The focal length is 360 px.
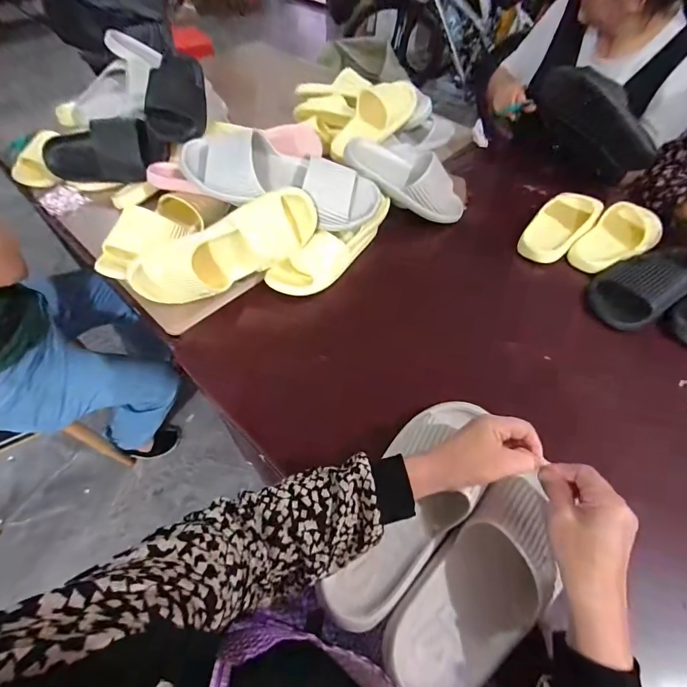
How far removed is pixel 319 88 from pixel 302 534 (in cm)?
102.6

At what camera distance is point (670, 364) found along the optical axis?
57.8 centimetres

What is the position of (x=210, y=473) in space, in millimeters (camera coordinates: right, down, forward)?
(-463, 452, 1250)

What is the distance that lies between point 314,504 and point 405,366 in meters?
0.486

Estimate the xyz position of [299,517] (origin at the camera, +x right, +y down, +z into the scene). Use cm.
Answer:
(-4.2, 16.3, 33.7)

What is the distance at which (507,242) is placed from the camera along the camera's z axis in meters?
0.761

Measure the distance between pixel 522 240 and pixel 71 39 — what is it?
5.645 feet

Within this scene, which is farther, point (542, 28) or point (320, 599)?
point (542, 28)

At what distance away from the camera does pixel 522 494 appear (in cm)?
40.1

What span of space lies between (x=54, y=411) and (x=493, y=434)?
93.6 cm

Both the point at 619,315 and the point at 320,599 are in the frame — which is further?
the point at 619,315

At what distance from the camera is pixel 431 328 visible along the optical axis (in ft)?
2.543

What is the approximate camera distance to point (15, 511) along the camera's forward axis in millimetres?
1157

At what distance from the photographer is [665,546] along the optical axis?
445 mm

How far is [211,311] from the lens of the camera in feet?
2.040

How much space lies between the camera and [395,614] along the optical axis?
36.7cm

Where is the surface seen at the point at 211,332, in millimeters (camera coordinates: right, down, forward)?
(-236, -20, 640)

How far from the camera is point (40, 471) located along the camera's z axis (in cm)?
120.8

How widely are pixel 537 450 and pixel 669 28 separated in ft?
3.414

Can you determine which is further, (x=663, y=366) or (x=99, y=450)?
(x=99, y=450)

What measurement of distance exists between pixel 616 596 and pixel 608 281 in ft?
1.753

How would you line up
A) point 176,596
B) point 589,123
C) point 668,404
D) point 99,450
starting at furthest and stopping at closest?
1. point 99,450
2. point 589,123
3. point 668,404
4. point 176,596

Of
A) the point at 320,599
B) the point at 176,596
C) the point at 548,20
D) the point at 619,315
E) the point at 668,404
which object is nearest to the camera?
the point at 176,596
